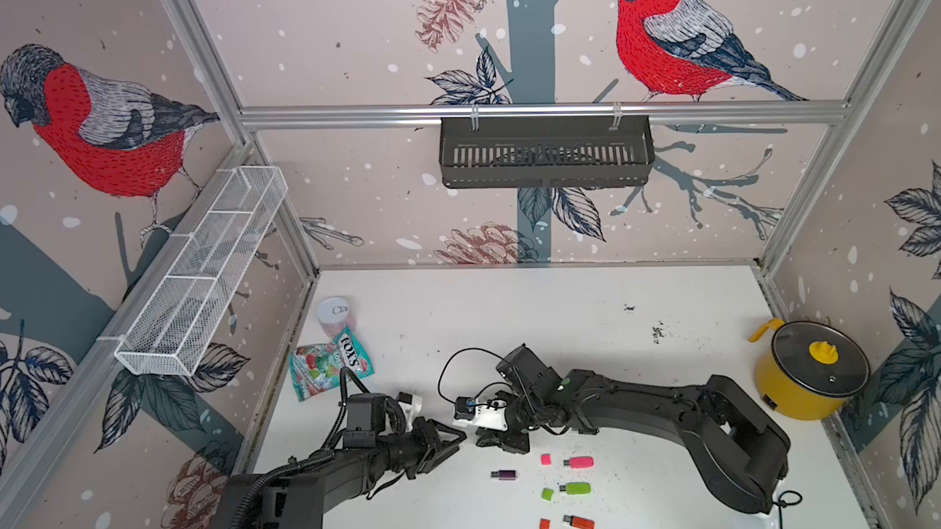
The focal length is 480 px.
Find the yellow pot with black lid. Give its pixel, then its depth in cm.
(808, 370), 92.5 cm
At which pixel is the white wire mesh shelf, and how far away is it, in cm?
(199, 269), 80.0 cm
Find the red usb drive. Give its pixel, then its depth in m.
(570, 519), 0.833 m
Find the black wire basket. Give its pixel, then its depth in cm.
(527, 151), 108.1 cm
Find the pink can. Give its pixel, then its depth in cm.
(335, 315), 107.5 cm
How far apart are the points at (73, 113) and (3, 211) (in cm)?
16.8
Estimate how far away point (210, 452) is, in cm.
88.0
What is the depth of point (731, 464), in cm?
50.5
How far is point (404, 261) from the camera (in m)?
1.26
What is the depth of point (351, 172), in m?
1.07
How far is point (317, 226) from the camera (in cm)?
117.7
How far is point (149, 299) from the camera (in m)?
0.69
